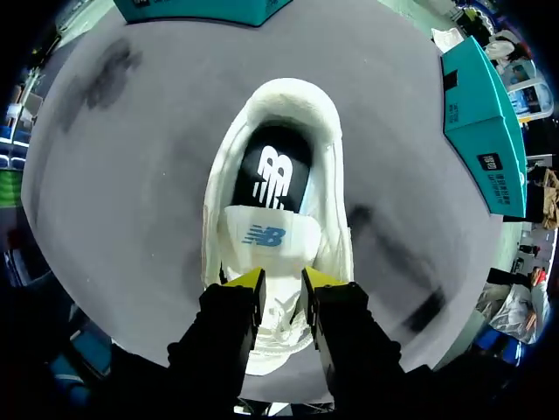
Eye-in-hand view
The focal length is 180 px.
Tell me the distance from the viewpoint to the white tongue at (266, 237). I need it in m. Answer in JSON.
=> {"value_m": 0.112}
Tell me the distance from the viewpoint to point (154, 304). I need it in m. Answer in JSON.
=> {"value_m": 0.176}
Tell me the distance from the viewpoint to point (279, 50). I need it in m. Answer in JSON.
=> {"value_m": 0.189}
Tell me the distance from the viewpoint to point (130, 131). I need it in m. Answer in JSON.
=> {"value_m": 0.168}
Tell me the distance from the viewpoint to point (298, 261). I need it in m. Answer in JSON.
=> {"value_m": 0.116}
